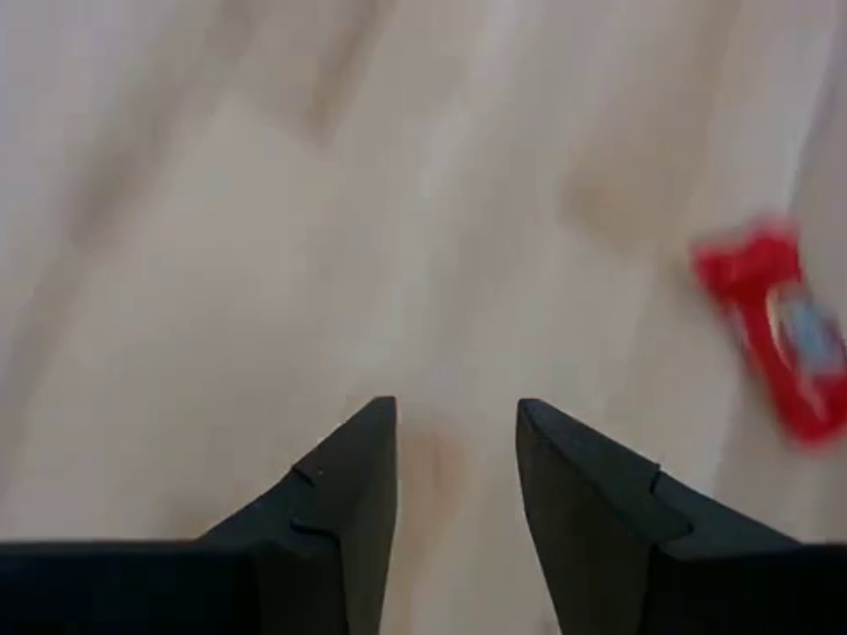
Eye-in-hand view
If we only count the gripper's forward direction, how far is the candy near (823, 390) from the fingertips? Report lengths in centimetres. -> 8.8 cm
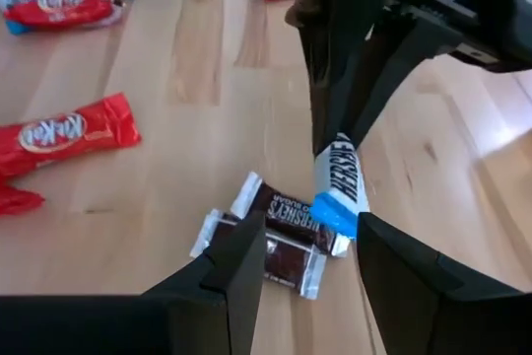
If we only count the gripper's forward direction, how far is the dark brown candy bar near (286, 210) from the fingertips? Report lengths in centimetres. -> 8.7 cm
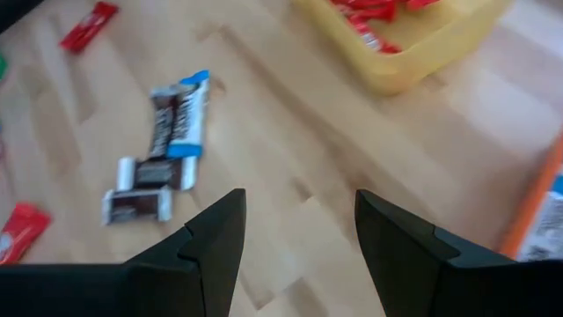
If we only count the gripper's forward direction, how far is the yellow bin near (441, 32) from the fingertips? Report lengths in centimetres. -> 10.4 cm
